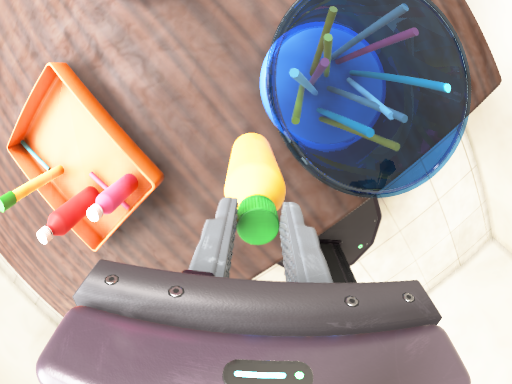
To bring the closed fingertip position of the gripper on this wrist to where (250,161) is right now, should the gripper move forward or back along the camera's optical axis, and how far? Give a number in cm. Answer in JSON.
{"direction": "forward", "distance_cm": 4.8}

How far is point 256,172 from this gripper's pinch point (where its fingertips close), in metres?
0.05

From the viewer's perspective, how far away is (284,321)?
61mm

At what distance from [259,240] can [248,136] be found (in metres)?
0.17

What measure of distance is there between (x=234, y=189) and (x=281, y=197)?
0.04 metres

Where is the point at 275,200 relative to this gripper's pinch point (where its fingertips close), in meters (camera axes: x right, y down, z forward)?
(0.013, -0.007, 0.034)

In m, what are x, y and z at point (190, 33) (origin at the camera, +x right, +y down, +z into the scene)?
(-0.100, -0.243, 0.339)

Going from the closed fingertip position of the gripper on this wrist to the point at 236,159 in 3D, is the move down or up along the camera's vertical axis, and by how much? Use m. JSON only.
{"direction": "up", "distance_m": 0.043}

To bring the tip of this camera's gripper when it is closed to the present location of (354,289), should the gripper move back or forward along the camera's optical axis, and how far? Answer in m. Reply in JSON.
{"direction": "back", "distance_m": 0.091}

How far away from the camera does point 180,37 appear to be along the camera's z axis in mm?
341

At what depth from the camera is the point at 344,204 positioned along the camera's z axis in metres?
0.45

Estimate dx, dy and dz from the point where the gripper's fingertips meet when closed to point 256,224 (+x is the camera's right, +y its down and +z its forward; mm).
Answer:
(-2, 7, 0)

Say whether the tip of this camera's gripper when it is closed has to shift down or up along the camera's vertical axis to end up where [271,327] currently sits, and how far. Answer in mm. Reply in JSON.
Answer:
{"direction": "down", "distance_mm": 20}

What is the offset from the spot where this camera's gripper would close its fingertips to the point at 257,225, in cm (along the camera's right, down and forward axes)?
(-0.1, 0.8, 0.1)

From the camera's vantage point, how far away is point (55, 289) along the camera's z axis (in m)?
0.56

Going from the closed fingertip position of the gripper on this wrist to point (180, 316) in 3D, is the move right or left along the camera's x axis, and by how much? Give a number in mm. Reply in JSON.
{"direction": "left", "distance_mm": 21}

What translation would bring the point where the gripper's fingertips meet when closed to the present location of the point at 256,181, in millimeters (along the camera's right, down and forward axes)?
(-2, -21, 31)

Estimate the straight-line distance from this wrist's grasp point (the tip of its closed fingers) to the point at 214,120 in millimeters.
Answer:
270

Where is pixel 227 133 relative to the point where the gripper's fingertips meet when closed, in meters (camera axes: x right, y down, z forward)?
(-0.047, -0.106, 0.238)

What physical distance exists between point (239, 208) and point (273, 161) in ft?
0.25
